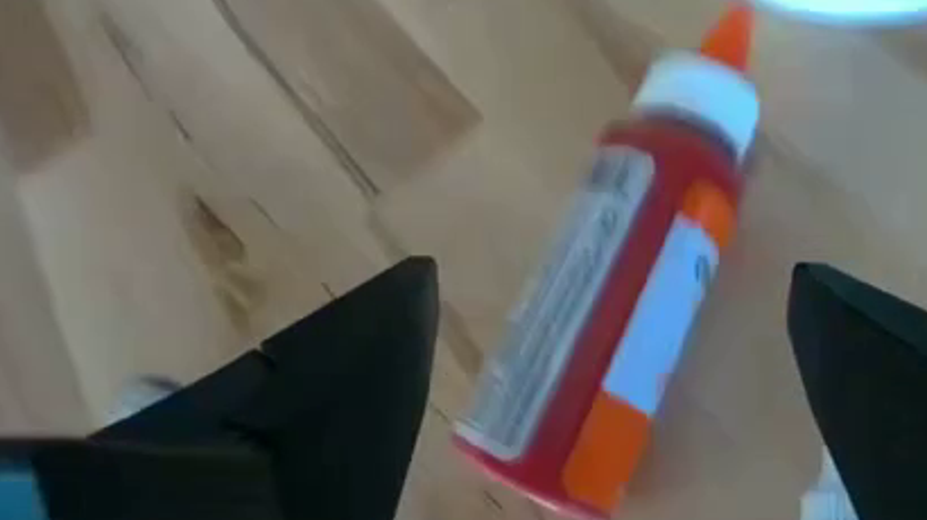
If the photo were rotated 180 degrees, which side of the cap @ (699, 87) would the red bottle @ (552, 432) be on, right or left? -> Right
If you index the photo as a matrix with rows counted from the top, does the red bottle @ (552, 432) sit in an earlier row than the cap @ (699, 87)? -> No
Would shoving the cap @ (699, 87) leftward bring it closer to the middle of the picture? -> Yes
